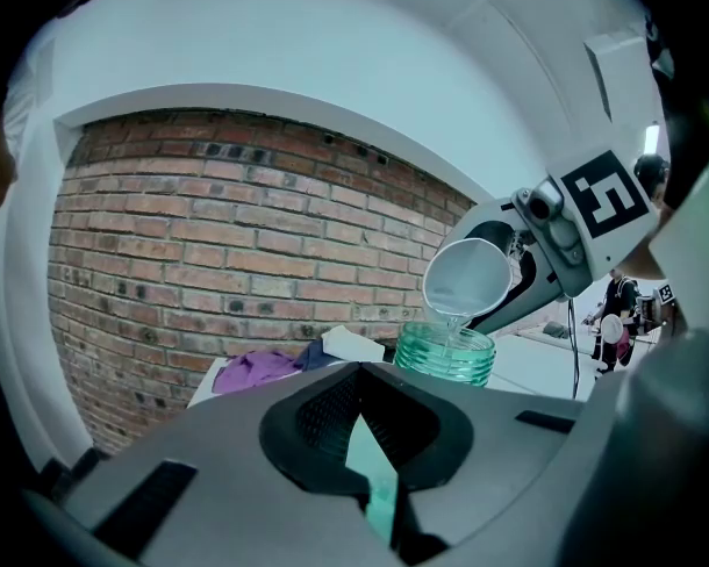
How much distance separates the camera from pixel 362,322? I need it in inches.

Roughly 21.4 in from the viewpoint.

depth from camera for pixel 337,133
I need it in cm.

Roughly 45.8 cm.

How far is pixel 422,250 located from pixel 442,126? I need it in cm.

~46.4 cm

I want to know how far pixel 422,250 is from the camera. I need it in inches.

The camera is 24.3 in from pixel 422,250.

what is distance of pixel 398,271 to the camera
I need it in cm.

The depth is 58.2 cm.

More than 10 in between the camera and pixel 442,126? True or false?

true

